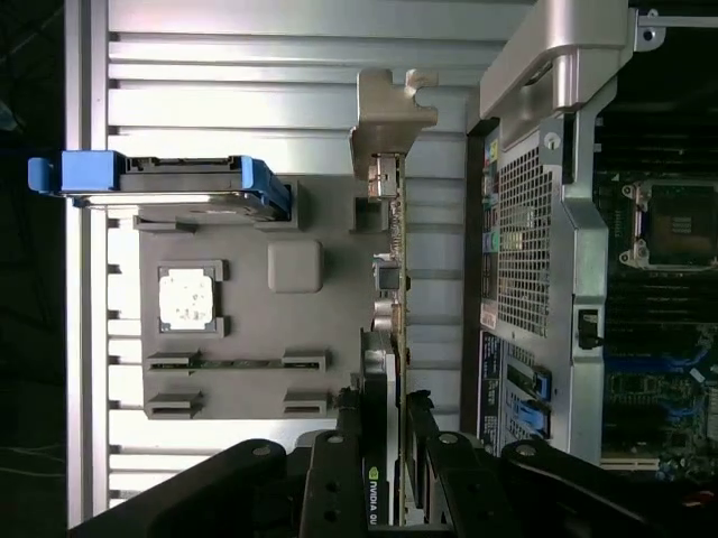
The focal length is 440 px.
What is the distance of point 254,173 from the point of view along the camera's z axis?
0.721 feet

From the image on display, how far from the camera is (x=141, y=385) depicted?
1.274 ft

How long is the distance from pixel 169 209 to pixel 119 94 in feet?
0.639

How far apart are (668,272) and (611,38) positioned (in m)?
0.235

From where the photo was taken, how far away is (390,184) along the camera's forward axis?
14.8cm

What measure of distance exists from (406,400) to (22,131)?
151.1 cm

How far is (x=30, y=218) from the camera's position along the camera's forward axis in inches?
48.54

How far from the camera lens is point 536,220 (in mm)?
260

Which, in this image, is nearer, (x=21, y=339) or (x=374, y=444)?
(x=374, y=444)

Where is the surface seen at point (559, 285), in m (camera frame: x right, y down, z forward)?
(0.106, 0.006, 0.231)

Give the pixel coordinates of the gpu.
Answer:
(387,258)

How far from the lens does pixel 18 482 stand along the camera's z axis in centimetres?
127.6

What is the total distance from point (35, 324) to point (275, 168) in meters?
1.236

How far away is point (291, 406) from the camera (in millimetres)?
362

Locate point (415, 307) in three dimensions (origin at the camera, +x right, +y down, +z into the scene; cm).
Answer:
(5.0, 2.9, 38.5)

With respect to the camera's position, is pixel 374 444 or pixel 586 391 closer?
pixel 374 444

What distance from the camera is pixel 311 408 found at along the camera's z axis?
36.2cm

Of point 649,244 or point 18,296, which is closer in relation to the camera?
point 649,244
